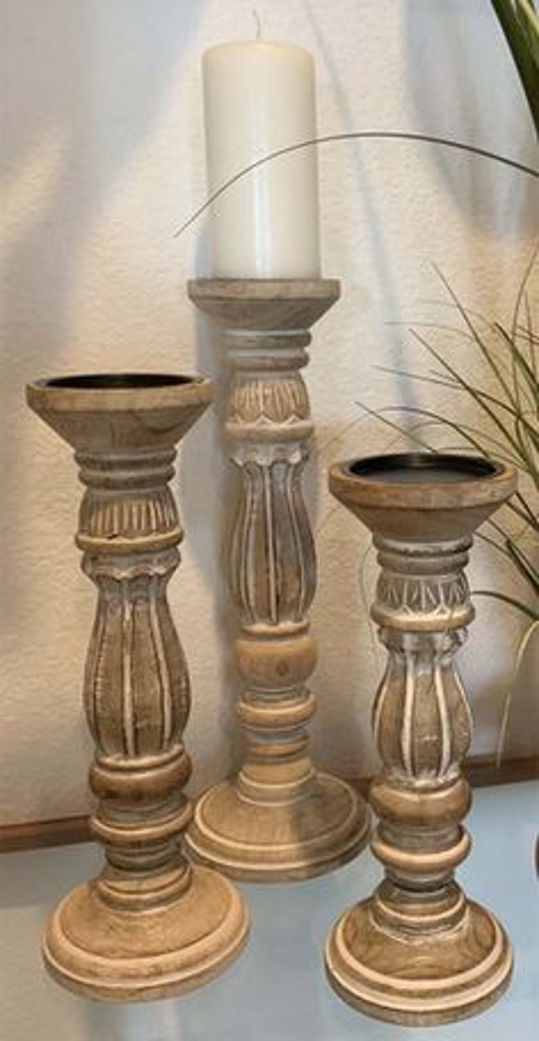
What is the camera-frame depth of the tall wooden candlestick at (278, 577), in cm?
57.7
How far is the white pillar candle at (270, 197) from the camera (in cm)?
54.3
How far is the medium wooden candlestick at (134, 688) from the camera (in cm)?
48.9
